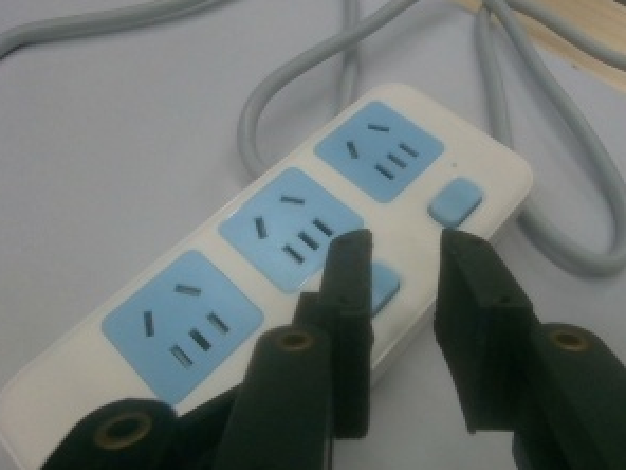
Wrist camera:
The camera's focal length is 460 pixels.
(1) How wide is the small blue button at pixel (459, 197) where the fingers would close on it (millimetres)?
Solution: 12
